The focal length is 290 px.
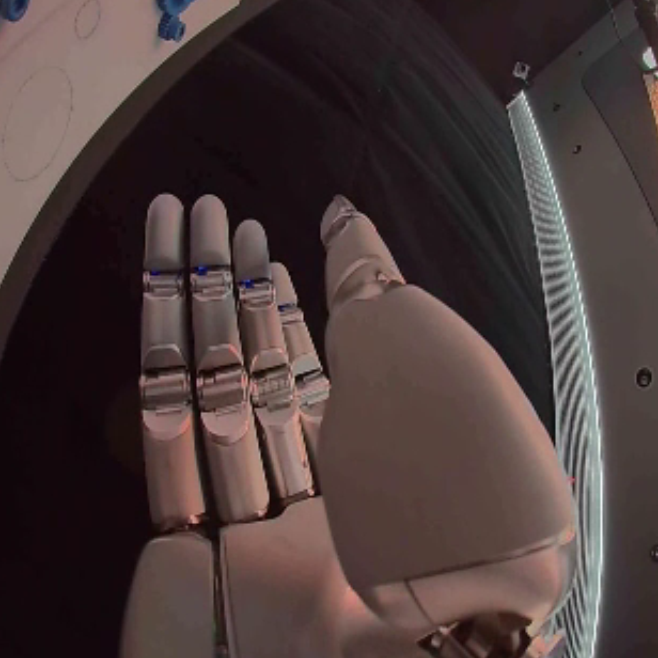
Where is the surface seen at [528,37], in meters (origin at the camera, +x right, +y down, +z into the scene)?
(1.741, -2.156, 1.682)

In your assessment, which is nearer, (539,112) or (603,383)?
(603,383)

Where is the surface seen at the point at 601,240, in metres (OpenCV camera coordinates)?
(1.497, -0.398, 1.114)

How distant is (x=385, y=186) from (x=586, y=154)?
1.689m

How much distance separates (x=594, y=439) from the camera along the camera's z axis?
924 millimetres

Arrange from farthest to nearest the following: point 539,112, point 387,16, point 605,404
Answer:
1. point 539,112
2. point 387,16
3. point 605,404

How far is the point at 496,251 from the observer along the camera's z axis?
1.138 metres

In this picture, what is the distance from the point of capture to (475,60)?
207.2cm

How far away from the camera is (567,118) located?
149.1cm

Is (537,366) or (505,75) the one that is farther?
(505,75)

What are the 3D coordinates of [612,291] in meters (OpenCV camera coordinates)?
(1.427, -0.150, 1.010)

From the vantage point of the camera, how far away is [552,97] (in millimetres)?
1680

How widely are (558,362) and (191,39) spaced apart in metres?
1.610

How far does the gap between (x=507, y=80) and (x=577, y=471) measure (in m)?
2.865

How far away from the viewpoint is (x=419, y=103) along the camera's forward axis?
3.718ft

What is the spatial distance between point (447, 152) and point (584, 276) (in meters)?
0.974

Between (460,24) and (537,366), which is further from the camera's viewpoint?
(460,24)

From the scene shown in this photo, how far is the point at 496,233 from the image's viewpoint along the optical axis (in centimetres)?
118.7

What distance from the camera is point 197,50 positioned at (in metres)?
0.286

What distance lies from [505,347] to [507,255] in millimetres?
436

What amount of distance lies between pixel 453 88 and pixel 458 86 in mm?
121

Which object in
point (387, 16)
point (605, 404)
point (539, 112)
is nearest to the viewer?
point (605, 404)

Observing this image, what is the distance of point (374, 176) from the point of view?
2.689 ft
